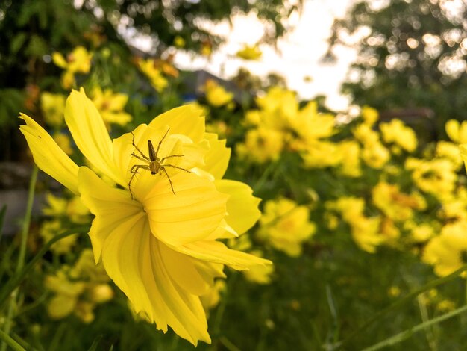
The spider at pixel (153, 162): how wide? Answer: about 1.4 cm
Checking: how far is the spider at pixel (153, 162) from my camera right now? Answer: about 17.1 cm
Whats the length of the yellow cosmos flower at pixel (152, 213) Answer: about 6.6 cm
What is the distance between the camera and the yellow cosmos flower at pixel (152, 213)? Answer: about 16.9 cm
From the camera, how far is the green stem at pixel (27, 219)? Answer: about 20.0 cm
